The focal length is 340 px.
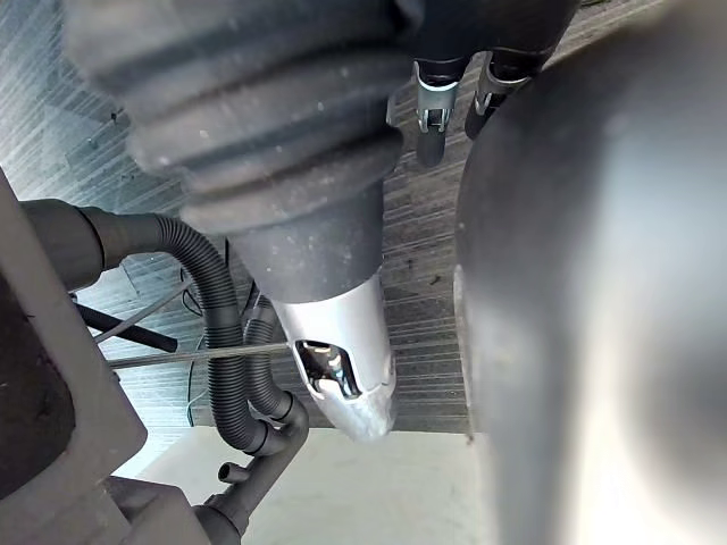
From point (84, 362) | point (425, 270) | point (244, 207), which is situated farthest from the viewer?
point (425, 270)

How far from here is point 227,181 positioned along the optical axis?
7.1cm

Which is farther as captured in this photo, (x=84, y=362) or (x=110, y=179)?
(x=110, y=179)

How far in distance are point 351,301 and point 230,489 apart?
1.841 feet

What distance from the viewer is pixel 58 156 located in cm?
98.1

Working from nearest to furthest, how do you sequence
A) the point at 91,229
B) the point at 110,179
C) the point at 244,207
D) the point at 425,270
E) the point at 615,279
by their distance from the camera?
the point at 615,279, the point at 244,207, the point at 91,229, the point at 425,270, the point at 110,179

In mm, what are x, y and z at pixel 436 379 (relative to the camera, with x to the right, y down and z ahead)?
(178, 209, 753)

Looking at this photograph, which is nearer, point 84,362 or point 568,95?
point 568,95

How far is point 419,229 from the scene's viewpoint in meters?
0.665

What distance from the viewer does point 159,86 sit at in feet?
0.203

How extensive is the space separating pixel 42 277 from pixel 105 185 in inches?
35.22

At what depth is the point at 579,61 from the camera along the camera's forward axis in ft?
0.216

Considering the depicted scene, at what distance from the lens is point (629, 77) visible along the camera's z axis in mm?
52

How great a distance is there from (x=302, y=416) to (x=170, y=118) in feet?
2.129

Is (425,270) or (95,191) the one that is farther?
(95,191)

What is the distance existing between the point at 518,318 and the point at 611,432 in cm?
2.1

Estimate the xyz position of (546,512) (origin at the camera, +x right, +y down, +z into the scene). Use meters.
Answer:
(0.031, 0.037, 0.056)

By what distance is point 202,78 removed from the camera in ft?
0.200

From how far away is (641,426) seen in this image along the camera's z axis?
0.150 feet

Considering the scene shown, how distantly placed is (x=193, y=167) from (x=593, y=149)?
0.236 feet

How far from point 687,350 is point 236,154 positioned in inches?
3.04

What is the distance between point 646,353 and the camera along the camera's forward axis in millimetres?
46

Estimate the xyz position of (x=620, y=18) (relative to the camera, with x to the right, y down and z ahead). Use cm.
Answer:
(37.3, -37.5, 47.5)
